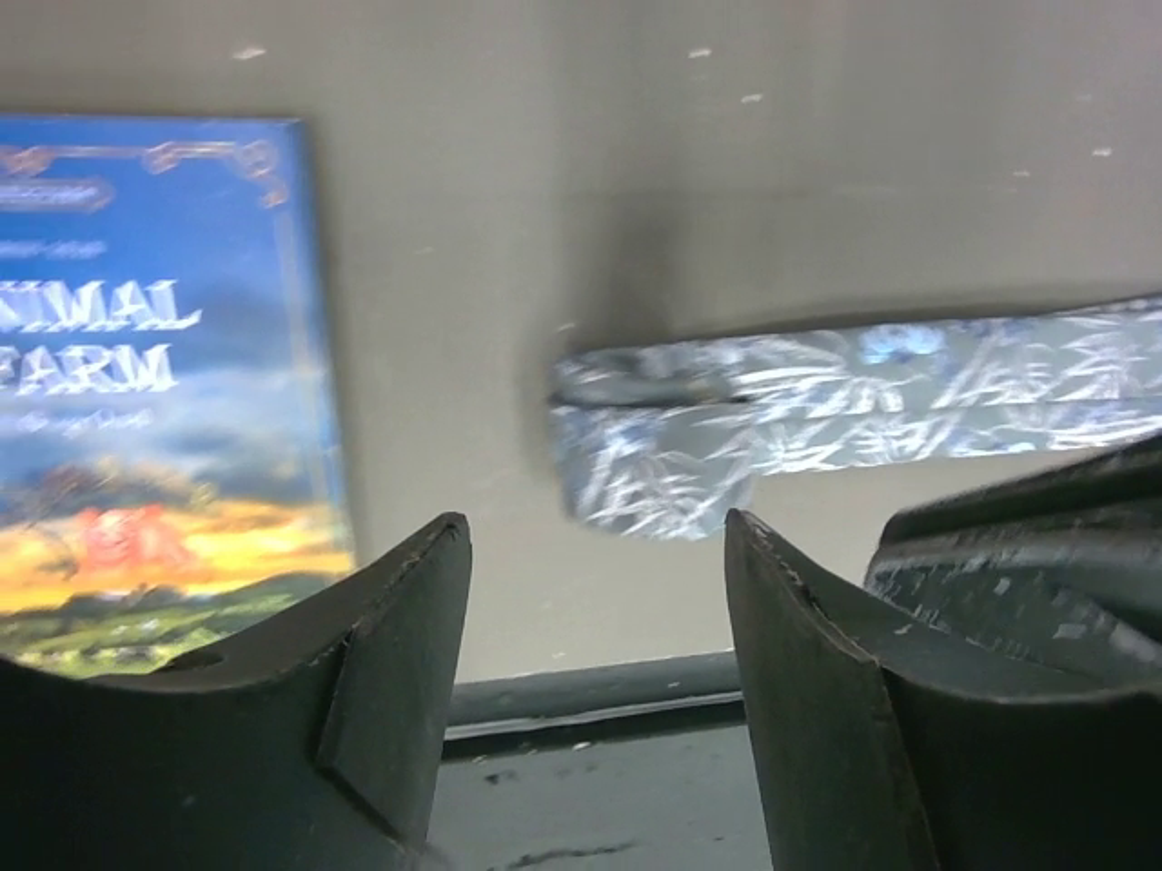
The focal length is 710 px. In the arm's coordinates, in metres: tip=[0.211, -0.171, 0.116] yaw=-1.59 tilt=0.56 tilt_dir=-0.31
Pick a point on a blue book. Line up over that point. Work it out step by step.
Blue book: at (171, 472)
Going straight down, the gripper lands at: (557, 427)
Offset right in the picture ≈ -0.122 m
Offset up in the picture ≈ -0.017 m
Picture right, in the arm's axes = (cos(yaw), sin(yaw)) = (cos(-1.59), sin(-1.59)) = (-0.019, -1.000)
Picture up, in the arm's axes = (-sin(yaw), cos(yaw)) = (1.000, -0.019)
Move = offset right * picture right + offset up * picture up = -0.122 * (-0.019, -1.000) + (-0.017) * (1.000, -0.019) = (-0.015, 0.122) m
Goal = tip + move = (0.211, -0.171) + (-0.015, 0.122) = (0.196, -0.049) m
Distance to move = sqrt((-0.015)^2 + 0.122^2) = 0.123 m
Lined up to begin with (within 0.02 m)? 0.123 >= 0.02, so no
